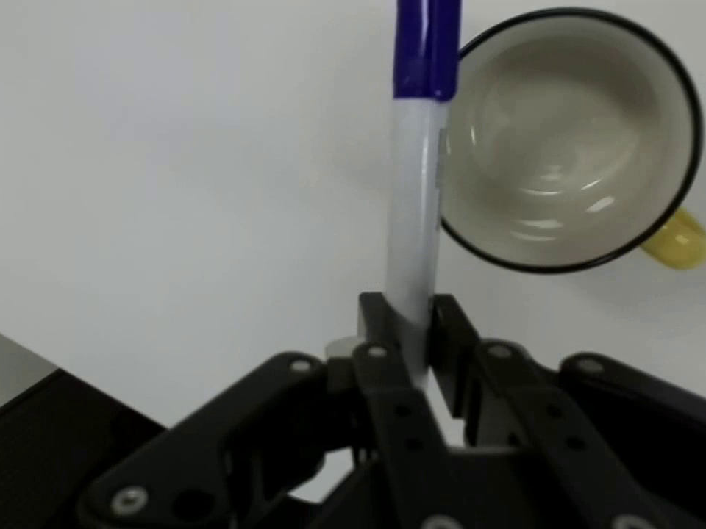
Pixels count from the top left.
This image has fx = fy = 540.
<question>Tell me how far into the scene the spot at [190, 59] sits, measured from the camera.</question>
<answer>I'd say 33.9 centimetres.</answer>
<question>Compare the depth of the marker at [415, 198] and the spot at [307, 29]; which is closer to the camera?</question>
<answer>Closer: the marker at [415, 198]</answer>
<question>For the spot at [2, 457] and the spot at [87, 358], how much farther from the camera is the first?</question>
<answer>Approximately 15.2 centimetres.</answer>
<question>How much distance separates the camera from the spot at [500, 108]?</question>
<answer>It's roughly 28.1 centimetres from the lens.</answer>
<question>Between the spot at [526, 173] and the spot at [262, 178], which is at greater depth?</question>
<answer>The spot at [262, 178] is the farther one.</answer>
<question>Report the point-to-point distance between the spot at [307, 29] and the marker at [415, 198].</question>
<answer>Best guess: 19.7 centimetres.</answer>
